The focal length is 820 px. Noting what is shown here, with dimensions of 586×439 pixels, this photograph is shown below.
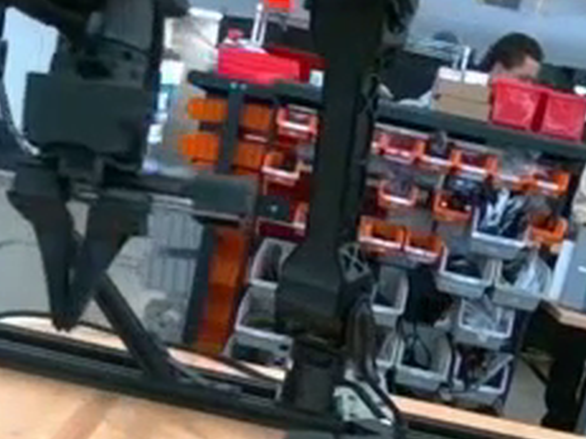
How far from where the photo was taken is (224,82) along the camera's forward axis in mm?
2666

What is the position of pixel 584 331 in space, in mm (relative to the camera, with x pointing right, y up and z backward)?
(813, -316, -2327)

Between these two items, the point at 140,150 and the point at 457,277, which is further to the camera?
the point at 457,277

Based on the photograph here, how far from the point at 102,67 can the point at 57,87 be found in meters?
0.028

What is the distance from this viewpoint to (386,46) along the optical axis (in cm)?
68.6

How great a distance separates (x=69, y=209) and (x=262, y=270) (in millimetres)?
2207

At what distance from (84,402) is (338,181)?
0.292 metres

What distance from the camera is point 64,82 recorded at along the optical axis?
16.47 inches

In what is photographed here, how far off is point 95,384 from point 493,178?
65.48 inches

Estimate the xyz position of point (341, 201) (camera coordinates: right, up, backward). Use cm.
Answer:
(4.0, 1.4, -72.0)

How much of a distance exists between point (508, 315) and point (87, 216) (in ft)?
6.399

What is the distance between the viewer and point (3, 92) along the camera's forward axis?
2.432 feet

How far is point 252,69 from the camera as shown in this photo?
2.691 metres

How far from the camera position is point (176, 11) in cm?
48.3

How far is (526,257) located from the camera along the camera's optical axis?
2231mm

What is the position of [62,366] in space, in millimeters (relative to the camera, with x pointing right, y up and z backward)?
(-216, -137, -749)

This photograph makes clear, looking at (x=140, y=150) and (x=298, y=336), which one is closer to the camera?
(x=140, y=150)

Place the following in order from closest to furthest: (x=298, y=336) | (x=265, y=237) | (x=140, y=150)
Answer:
(x=140, y=150) < (x=298, y=336) < (x=265, y=237)

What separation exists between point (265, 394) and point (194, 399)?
0.272 ft

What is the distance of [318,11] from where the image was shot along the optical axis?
26.98 inches

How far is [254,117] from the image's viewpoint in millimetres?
2658

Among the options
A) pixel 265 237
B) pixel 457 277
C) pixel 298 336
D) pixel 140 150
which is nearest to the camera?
pixel 140 150
